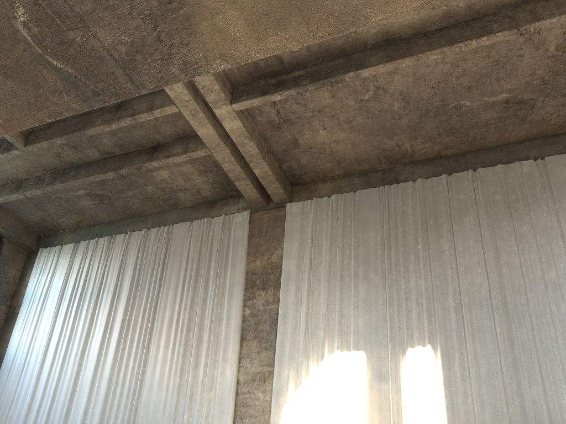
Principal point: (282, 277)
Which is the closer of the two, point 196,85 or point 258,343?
point 196,85

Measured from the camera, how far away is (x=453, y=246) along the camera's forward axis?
10.7 meters

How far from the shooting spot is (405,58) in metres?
8.96

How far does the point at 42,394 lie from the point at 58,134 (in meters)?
6.87

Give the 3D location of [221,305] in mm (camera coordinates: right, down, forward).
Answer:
(-1564, 697, 12327)

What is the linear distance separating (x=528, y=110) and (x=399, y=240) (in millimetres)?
3902

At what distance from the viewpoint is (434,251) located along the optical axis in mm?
10791

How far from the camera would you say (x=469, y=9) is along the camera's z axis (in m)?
8.62

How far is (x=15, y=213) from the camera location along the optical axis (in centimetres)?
1545

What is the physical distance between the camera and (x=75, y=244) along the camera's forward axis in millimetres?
15531

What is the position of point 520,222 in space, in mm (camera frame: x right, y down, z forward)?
(5068, -1172, 10370)

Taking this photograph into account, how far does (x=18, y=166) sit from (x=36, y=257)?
383 cm

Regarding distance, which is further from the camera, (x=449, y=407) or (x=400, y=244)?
(x=400, y=244)

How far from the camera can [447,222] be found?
36.2ft

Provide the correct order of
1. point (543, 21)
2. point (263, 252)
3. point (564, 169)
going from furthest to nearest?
point (263, 252), point (564, 169), point (543, 21)

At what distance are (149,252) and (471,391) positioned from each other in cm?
934

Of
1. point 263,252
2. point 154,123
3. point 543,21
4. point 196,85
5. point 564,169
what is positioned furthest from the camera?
point 263,252

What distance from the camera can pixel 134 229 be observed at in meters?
15.0

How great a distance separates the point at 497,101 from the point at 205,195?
784 centimetres

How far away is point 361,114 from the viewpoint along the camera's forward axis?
35.9 feet

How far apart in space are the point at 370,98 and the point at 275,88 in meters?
2.14

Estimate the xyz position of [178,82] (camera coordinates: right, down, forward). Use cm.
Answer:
(-76, -142, 354)

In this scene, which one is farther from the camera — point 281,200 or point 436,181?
point 281,200
